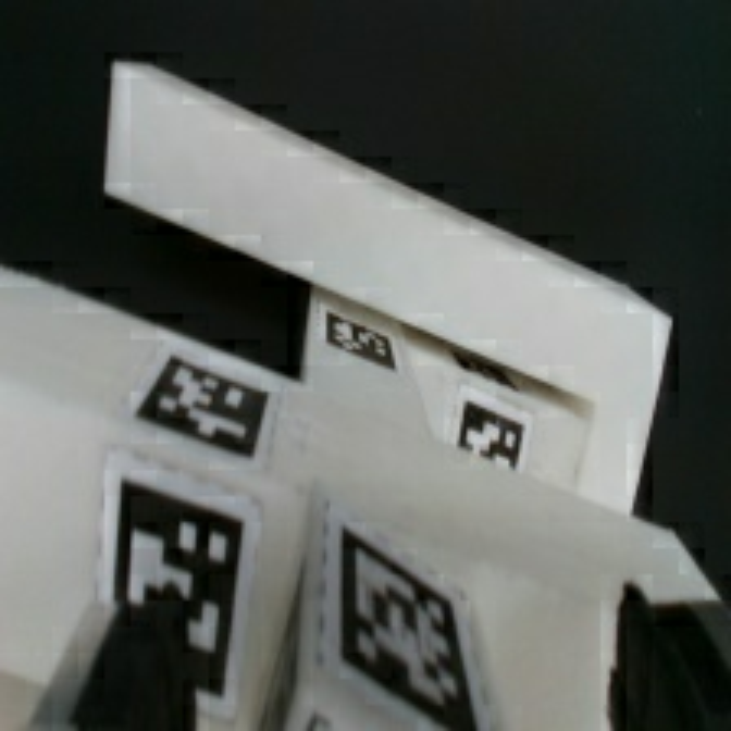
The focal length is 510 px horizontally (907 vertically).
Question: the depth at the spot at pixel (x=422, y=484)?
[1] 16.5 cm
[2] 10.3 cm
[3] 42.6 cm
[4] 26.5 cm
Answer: 2

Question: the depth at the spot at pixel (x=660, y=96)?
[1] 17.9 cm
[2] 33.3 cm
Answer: 1

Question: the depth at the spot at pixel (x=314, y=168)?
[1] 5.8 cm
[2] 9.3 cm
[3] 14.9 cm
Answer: 3

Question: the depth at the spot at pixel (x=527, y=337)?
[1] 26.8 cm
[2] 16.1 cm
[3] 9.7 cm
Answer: 2

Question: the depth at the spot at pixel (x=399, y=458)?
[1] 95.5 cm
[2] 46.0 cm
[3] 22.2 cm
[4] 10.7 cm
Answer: 4

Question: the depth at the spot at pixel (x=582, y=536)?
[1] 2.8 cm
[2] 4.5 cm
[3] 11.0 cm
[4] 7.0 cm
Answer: 3

